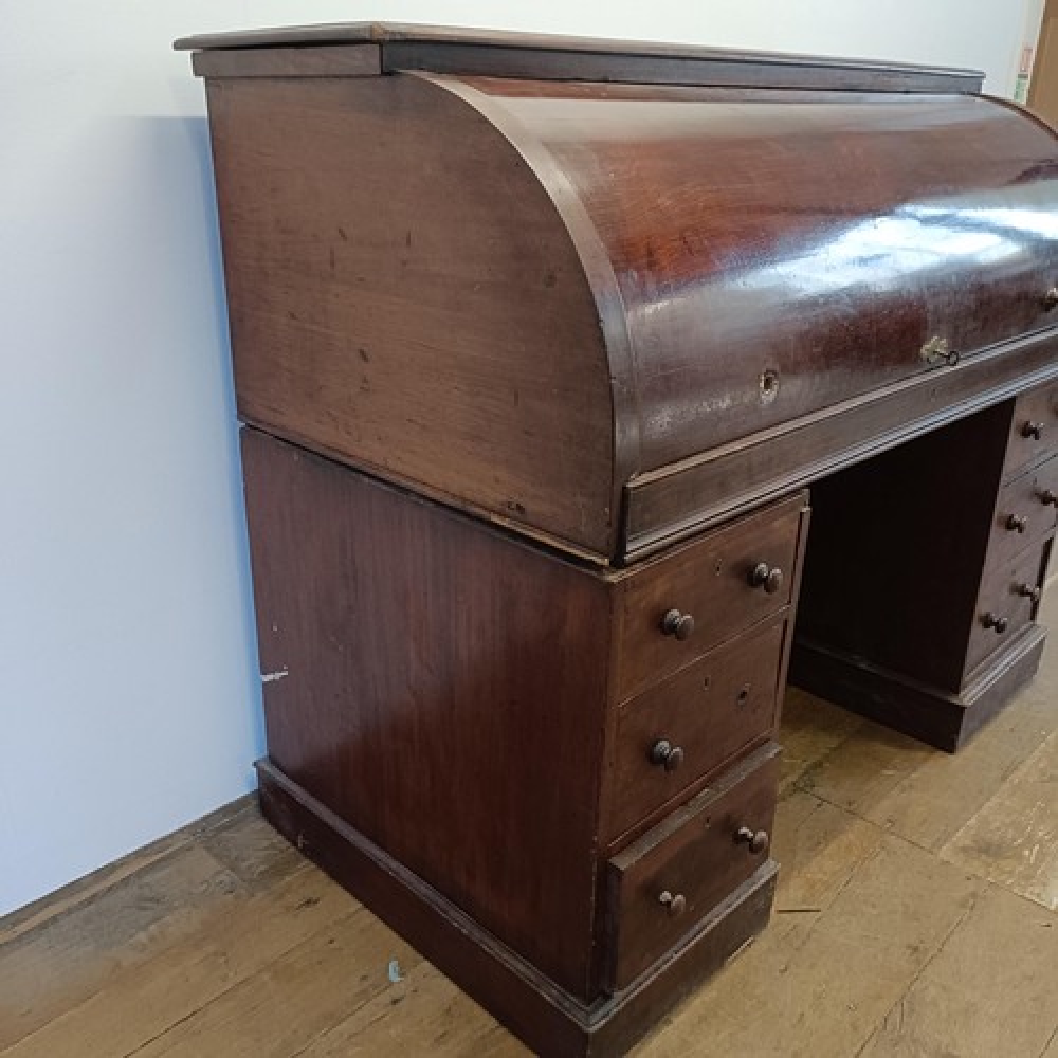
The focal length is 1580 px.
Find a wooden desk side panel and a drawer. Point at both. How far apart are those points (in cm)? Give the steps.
Wooden desk side panel: at (434, 692), depth ≈ 188.9 cm
Drawer: at (688, 864), depth ≈ 188.4 cm
Offset in the image plane ≈ 36.5 cm
Depth offset = 188.9 − 188.4 = 0.5 cm
Straight-line distance = √(offset in the image plane² + depth offset²) = √(36.5² + 0.5²) = 36.5 cm
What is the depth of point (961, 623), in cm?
243.7
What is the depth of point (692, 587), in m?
1.726
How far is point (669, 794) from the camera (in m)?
1.826
